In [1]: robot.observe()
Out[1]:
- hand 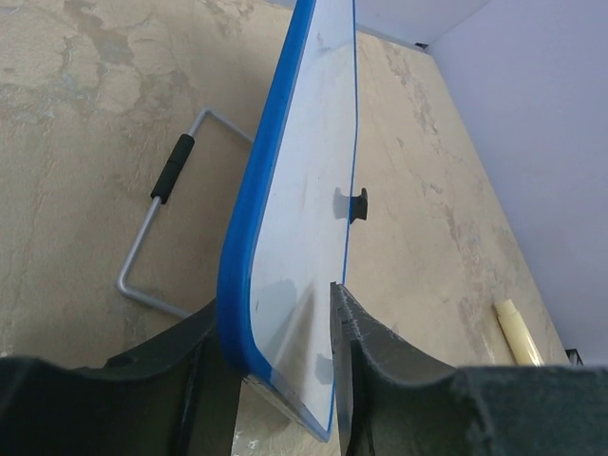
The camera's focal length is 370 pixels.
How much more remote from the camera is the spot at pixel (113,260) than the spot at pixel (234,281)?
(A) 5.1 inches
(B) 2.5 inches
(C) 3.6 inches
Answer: A
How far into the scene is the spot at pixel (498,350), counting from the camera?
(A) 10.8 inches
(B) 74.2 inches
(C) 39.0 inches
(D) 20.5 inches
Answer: D
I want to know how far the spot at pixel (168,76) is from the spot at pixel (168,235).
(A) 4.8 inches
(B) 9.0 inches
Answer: A
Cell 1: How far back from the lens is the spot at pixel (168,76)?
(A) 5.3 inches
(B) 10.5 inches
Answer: B
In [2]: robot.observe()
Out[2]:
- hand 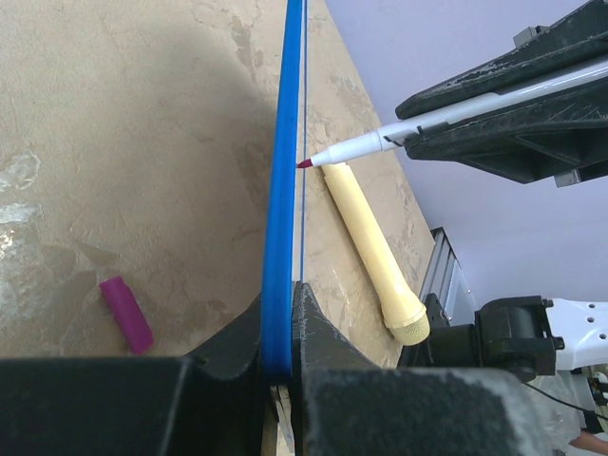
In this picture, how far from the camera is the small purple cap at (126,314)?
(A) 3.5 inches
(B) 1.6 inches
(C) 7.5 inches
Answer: C
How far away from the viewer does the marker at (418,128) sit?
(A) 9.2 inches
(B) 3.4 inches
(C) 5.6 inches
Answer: C
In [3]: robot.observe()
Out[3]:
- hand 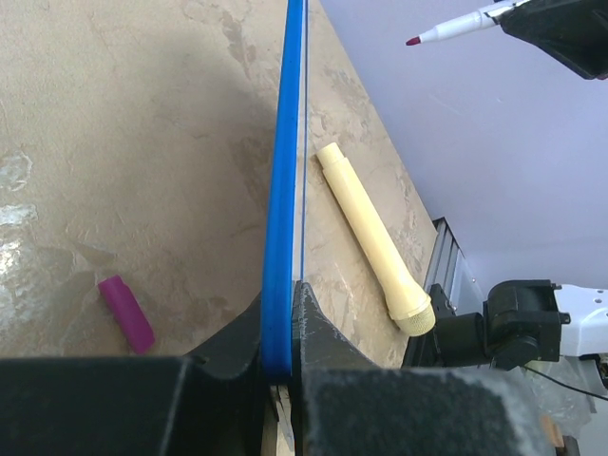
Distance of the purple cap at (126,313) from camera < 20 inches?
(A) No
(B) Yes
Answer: B
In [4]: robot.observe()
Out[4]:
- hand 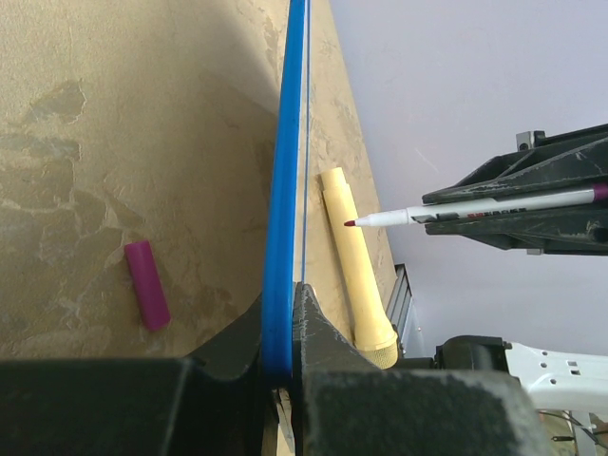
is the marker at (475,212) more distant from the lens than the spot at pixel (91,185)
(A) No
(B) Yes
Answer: B
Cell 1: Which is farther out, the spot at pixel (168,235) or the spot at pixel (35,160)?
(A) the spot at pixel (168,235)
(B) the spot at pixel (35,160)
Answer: A
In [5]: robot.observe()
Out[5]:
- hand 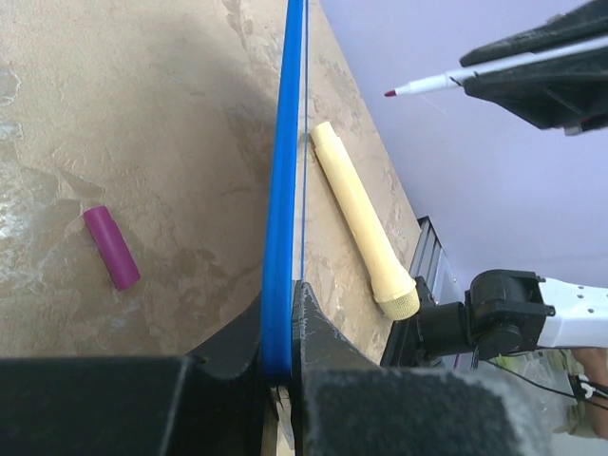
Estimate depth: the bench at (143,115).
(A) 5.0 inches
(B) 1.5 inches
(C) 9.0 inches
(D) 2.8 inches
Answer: C
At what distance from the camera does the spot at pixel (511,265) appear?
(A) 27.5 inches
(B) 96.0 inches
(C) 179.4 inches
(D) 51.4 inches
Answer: A
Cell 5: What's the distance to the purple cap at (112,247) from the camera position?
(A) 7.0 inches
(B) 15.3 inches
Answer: A
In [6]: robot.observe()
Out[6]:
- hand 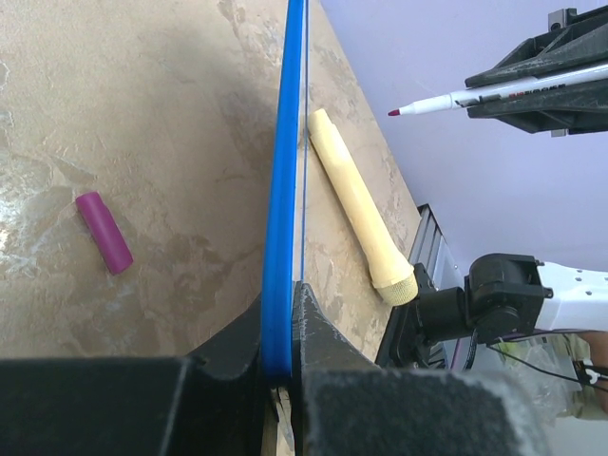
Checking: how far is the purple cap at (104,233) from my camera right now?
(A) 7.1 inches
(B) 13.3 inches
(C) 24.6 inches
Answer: A
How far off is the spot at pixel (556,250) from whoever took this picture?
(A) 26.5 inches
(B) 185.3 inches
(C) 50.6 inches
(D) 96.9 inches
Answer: A
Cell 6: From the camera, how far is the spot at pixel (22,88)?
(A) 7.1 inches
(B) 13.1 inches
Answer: A
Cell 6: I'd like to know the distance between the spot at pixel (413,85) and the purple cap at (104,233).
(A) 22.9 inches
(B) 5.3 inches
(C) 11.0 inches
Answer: A
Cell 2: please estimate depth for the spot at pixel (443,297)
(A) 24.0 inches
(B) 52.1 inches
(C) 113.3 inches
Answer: A
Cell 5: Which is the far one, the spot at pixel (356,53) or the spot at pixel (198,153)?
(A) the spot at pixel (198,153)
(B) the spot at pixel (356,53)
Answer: B
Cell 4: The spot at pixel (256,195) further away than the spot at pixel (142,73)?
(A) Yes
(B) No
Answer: A
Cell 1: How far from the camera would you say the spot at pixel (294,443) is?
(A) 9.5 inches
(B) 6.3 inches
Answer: A
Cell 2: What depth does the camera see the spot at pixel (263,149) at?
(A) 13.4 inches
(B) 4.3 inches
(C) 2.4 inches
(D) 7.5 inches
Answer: A
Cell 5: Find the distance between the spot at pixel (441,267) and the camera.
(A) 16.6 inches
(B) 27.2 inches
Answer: B
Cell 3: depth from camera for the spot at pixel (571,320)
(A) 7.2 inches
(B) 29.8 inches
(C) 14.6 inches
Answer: C
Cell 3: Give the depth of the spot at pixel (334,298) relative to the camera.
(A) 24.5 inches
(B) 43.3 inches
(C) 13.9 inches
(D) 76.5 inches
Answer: C
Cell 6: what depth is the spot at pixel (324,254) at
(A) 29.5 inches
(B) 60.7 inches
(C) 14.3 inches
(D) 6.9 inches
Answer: C
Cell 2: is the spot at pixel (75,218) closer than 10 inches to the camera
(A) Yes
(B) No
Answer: A
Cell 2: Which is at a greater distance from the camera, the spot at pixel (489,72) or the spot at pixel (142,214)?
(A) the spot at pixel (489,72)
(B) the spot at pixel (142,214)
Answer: B
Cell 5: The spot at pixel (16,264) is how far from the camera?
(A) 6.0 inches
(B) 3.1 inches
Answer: A
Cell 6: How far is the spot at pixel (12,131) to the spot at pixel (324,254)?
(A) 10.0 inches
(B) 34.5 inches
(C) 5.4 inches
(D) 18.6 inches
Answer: A
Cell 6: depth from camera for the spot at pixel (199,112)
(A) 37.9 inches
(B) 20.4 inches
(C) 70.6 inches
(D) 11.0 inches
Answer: D
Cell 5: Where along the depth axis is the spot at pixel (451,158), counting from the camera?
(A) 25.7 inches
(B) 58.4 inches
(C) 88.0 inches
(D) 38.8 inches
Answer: A
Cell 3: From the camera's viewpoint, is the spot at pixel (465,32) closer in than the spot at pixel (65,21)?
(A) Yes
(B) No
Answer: A
